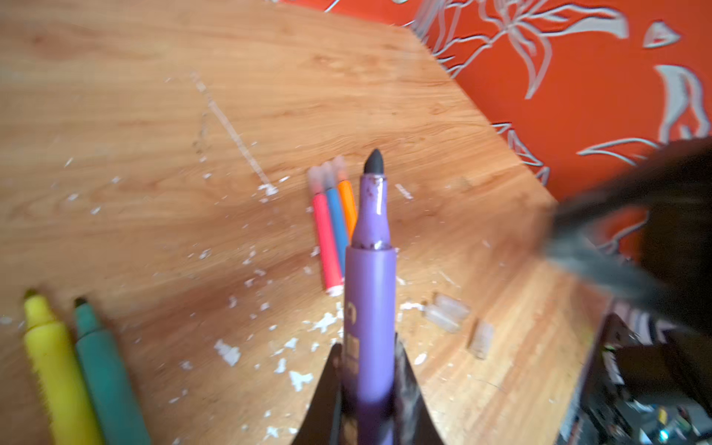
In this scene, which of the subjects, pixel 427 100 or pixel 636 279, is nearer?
pixel 636 279

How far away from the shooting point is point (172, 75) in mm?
277

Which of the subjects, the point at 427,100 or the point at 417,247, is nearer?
the point at 417,247

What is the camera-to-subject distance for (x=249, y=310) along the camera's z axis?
19.8 centimetres

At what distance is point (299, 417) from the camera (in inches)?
6.99

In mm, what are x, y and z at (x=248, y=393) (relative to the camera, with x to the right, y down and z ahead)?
(-79, 116, 173)

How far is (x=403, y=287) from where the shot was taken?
26.7 cm

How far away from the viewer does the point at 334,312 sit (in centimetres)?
22.4

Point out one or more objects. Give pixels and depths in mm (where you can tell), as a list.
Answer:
- yellow pen [58,366]
- tabletop [347,97]: 396 mm
- pink pen [327,243]: 241 mm
- purple pen [371,293]: 65 mm

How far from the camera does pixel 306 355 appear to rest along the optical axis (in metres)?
0.198

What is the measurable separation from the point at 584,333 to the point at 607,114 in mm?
410

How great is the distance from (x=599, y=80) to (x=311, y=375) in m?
0.689

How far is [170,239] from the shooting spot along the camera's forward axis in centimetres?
19.9

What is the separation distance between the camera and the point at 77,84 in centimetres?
22.9

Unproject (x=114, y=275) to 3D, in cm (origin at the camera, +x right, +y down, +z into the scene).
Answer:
(-17.3, 4.0, 17.4)

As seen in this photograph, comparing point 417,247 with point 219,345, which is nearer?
point 219,345

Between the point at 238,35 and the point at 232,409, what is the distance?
422 millimetres

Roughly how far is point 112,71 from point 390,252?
34.8 centimetres
